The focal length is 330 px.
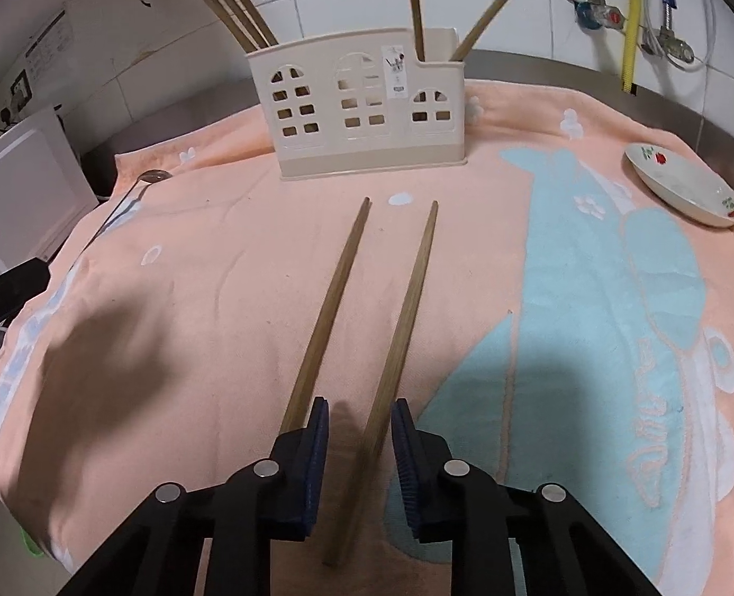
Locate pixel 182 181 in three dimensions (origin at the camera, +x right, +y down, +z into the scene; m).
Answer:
(-0.245, -0.164, 0.371)

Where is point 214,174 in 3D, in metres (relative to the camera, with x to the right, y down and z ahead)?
(-0.194, -0.164, 0.368)

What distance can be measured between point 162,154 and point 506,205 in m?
0.50

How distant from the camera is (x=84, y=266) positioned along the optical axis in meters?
0.26

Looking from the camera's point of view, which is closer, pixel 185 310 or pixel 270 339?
pixel 270 339

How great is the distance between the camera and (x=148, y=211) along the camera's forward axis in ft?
1.08

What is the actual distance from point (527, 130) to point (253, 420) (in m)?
0.44

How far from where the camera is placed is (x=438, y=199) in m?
0.25

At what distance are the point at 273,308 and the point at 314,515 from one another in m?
0.13

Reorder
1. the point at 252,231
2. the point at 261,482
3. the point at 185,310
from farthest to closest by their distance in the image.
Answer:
the point at 252,231 → the point at 185,310 → the point at 261,482

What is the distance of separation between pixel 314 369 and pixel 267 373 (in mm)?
24

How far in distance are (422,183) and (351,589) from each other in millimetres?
287

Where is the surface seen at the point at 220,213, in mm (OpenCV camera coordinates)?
(-139, -84, 285)

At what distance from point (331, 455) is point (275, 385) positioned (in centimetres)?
4.6

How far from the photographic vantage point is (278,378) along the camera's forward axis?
0.15 m

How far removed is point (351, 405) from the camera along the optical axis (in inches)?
5.37

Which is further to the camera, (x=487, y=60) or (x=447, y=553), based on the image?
(x=487, y=60)

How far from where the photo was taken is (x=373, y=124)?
26.9 centimetres

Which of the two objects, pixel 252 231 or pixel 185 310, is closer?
pixel 185 310

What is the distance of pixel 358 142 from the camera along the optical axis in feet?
0.93

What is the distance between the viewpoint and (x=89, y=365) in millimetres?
171

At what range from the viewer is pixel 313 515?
0.221 feet

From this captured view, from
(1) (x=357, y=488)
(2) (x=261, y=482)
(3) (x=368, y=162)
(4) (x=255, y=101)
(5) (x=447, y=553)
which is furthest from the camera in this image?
(4) (x=255, y=101)
